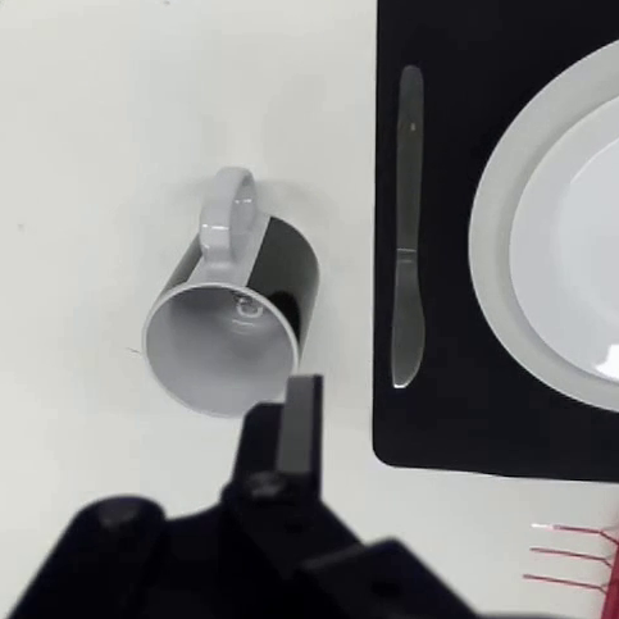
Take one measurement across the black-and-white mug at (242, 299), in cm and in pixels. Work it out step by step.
True span ≈ 11.8 cm
Edge pixels: (191, 407), (280, 220)
Span in pixels = √((280 - 191)² + (407 - 220)²) = 207 px
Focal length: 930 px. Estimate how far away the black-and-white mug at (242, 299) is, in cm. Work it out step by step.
Depth = focal length × true span / span in pixels = 930 × 11.8 / 207 = 53.0 cm
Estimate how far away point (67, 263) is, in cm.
59.7
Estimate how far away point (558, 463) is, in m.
0.629
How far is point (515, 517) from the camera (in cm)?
65.9
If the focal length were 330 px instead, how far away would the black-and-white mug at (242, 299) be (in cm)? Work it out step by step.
Depth = focal length × true span / span in pixels = 330 × 11.8 / 207 = 18.8 cm
